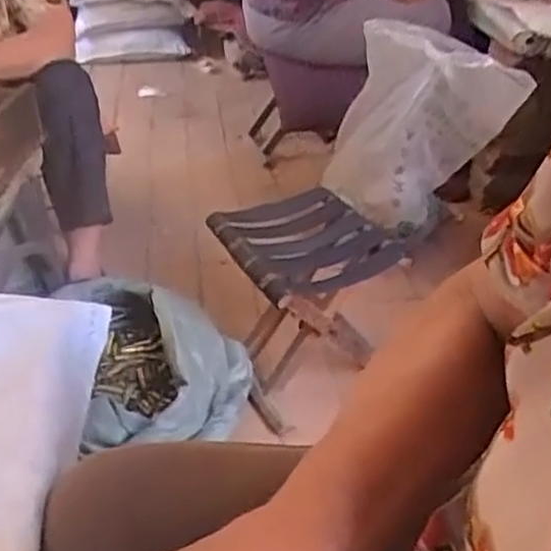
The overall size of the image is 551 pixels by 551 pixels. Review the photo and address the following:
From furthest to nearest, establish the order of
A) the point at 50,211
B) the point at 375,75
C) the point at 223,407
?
the point at 375,75
the point at 50,211
the point at 223,407

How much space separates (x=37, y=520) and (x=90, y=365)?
0.17 meters

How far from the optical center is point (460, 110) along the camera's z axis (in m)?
1.37

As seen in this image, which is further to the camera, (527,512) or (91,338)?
(91,338)

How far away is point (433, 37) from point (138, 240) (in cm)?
78.1

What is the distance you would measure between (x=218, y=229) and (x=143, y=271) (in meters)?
0.48

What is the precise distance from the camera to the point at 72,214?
1.40 meters

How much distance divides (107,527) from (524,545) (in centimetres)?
26.5

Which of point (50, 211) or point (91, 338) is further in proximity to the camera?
point (50, 211)

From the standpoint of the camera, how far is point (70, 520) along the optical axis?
1.370 ft

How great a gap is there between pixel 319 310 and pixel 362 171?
42.6cm

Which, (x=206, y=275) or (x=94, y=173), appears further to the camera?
(x=206, y=275)

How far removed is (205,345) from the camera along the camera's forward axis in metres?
1.23

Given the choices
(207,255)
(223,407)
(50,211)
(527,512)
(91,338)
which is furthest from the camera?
(207,255)

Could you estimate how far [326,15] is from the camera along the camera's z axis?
5.997 ft

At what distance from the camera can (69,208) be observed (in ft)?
4.51

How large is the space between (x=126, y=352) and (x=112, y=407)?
0.410 feet

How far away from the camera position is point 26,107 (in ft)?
3.82

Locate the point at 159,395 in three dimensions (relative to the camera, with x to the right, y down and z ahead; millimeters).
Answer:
(-191, 199, 1204)

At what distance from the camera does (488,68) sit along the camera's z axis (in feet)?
4.25

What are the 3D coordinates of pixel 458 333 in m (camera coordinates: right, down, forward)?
(0.094, 0.030, 0.368)

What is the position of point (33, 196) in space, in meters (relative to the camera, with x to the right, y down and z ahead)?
(-0.414, -0.135, 1.266)

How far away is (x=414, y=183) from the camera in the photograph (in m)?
1.48
